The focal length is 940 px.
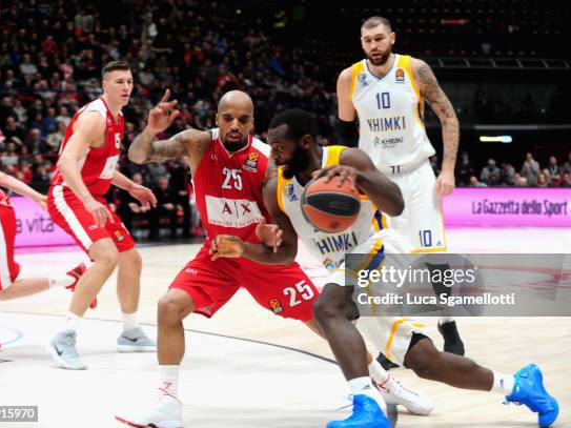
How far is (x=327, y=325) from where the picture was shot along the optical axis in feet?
12.8

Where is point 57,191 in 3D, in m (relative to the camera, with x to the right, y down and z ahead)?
(-1.52, -0.15, 6.22)

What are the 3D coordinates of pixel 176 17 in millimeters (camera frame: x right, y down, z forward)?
(-2569, -4619, 21989)

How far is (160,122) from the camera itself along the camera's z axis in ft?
15.2

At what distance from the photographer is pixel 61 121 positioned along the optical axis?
15.9 m

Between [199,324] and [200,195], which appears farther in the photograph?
[199,324]

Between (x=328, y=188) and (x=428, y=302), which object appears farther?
(x=428, y=302)

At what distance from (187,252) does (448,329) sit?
782 centimetres

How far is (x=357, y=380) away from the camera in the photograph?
3.80 m

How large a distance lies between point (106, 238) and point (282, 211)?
2.22m

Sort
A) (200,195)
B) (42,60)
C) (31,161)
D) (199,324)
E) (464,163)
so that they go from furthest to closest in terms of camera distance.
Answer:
(464,163) → (42,60) → (31,161) → (199,324) → (200,195)

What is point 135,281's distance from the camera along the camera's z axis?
250 inches

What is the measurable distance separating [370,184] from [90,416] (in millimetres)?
1774

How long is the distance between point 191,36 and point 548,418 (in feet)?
62.1

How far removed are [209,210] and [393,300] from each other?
1.25 m

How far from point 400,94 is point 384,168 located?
46 centimetres

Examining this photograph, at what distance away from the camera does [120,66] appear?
6185 mm

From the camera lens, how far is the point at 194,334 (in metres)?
6.88

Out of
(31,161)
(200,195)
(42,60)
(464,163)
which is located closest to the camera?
(200,195)

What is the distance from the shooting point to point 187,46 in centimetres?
2127

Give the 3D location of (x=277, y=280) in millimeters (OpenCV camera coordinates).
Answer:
(-42, 335, 4731)

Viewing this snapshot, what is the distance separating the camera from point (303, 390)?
196 inches

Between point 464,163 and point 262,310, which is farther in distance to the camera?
point 464,163
